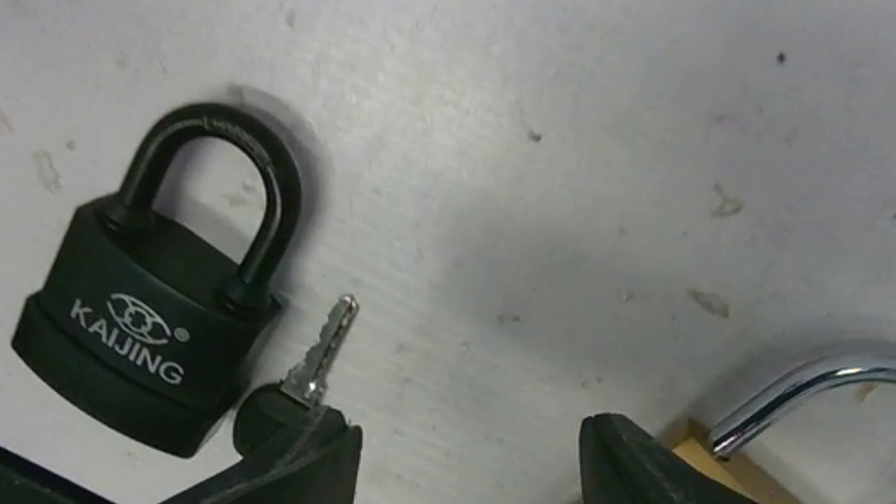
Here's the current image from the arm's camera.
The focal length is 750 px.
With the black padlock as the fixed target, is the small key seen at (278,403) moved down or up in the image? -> Up.
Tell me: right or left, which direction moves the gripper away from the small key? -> Right.
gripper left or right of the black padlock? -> Right.
